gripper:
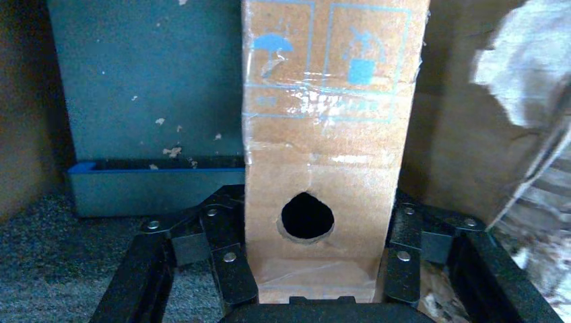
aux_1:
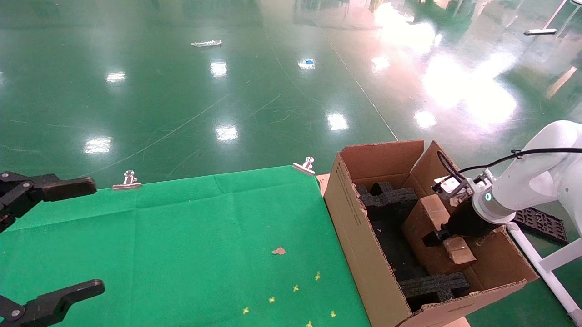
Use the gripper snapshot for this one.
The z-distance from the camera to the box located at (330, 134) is 0.10 meters.
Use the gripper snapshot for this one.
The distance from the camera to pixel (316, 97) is 0.09 meters.
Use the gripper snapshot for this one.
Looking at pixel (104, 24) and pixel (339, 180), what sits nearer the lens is pixel (339, 180).
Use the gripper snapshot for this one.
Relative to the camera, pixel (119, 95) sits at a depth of 0.23 meters.
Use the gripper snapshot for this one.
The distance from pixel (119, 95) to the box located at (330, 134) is 0.21 meters.
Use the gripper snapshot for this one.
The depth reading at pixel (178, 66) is 0.23 meters.
